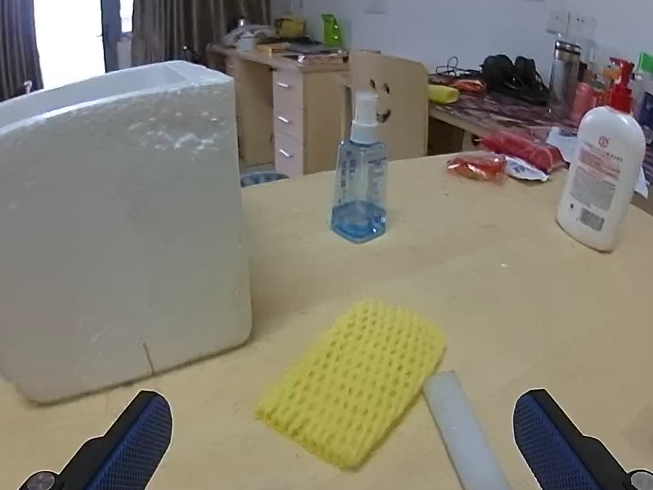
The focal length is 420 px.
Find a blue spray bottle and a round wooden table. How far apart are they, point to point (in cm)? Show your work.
Blue spray bottle: pixel (360, 181), depth ≈ 34.3 cm
Round wooden table: pixel (575, 316), depth ≈ 29.2 cm
Offset in the image plane ≈ 20.3 cm
Depth offset = 34.3 - 29.2 = 5.1 cm
Distance = √(offset in the image plane² + depth offset²) = √(20.3² + 5.1²) = 20.9 cm
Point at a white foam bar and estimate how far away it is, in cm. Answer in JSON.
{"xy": [475, 455], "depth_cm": 18.9}
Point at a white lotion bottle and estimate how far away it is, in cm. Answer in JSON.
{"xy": [602, 177], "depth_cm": 34.5}
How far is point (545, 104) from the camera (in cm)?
105.0
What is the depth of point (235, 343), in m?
0.253
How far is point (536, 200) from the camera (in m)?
0.474
